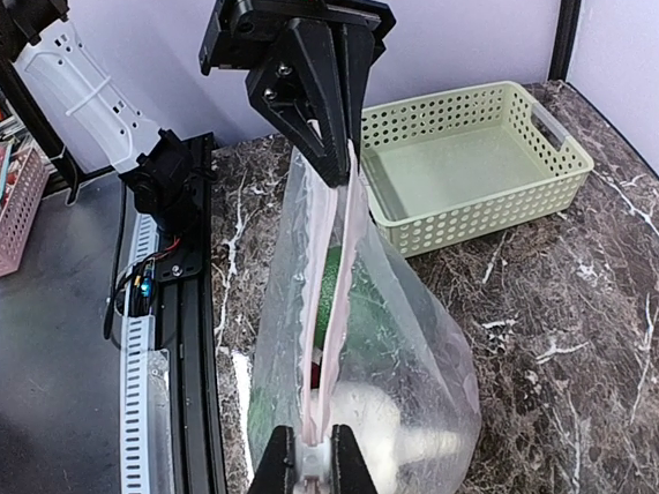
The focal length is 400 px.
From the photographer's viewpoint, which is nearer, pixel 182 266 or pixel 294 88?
pixel 294 88

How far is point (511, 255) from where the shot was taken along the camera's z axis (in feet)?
1.484

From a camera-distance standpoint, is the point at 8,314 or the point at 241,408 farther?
the point at 8,314

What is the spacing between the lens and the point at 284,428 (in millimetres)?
88

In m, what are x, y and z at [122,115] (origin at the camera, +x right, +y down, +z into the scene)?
(-0.230, -0.146, 0.384)

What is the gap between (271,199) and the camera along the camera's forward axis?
55.8 cm

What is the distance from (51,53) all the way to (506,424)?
23.45 inches

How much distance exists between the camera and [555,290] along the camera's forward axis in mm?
415

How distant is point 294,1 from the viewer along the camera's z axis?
160mm

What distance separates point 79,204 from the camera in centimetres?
62.4

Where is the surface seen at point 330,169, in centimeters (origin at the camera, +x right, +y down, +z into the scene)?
(0.1, -3.6, 18.3)

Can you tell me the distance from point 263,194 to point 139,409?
1.113 ft

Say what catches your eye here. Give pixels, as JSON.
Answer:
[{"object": "clear bag", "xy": [403, 344]}]

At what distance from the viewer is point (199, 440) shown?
36.6 centimetres

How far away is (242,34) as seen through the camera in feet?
0.538

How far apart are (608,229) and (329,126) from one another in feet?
1.553

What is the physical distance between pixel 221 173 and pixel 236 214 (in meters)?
0.100

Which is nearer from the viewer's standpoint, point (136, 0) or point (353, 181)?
point (353, 181)
